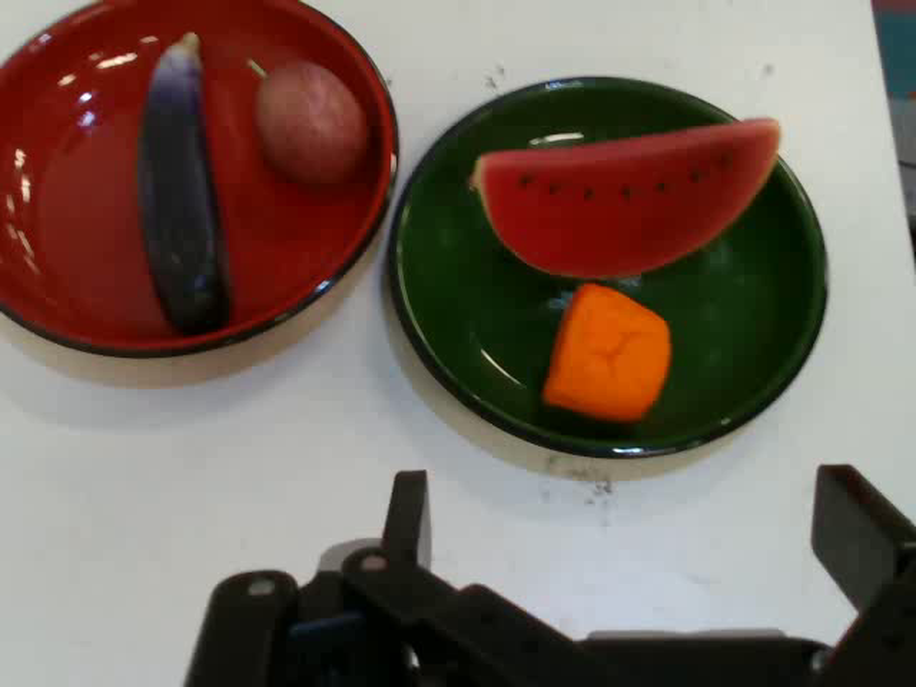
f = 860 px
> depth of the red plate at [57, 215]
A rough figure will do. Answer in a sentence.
The estimated depth of the red plate at [57, 215] from the camera is 49 cm.
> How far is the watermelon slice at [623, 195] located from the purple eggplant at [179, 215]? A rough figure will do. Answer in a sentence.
The purple eggplant at [179, 215] lies at a distance from the watermelon slice at [623, 195] of about 22 cm.
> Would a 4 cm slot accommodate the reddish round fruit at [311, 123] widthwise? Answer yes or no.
no
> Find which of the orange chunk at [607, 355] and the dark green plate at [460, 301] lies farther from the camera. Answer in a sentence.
Measured from the camera, the farther of the orange chunk at [607, 355] and the dark green plate at [460, 301] is the dark green plate.
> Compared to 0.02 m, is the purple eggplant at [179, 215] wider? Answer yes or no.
yes
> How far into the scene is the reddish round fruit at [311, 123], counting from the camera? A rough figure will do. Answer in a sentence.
The reddish round fruit at [311, 123] lies at roughly 45 cm from the camera.
